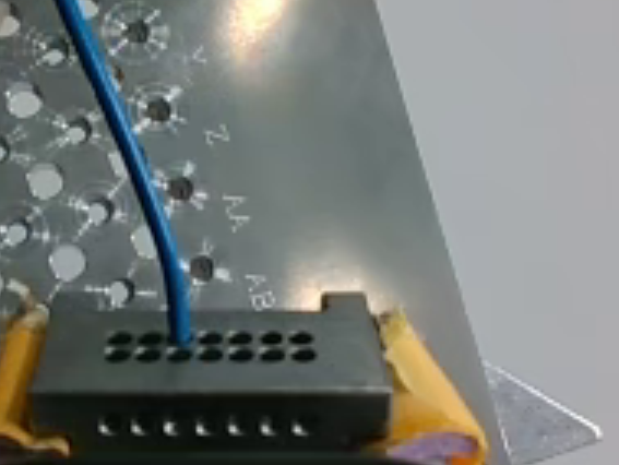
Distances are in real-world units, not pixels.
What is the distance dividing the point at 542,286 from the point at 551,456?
0.045 meters

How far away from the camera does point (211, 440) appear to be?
0.356 feet

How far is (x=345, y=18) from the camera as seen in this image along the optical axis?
251 mm

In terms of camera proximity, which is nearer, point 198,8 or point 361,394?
point 361,394

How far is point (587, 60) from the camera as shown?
0.944ft

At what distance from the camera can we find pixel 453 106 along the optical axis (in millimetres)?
275

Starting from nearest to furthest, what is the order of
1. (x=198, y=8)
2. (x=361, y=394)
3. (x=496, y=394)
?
(x=361, y=394), (x=198, y=8), (x=496, y=394)

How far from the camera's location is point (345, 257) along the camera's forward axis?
246 millimetres

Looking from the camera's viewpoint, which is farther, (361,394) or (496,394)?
(496,394)

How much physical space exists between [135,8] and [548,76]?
0.389 ft

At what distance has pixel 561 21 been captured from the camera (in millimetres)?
286

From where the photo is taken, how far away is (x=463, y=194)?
10.82 inches

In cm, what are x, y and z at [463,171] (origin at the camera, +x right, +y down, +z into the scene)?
(4.2, -1.7, 27.5)

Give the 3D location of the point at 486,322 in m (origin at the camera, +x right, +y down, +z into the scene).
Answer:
(0.047, 0.024, 0.274)

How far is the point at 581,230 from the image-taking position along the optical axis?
0.284 m

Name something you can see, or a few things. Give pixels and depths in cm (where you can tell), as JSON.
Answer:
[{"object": "blue cable", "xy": [76, 24]}, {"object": "black connector", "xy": [211, 365], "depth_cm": 11.0}]
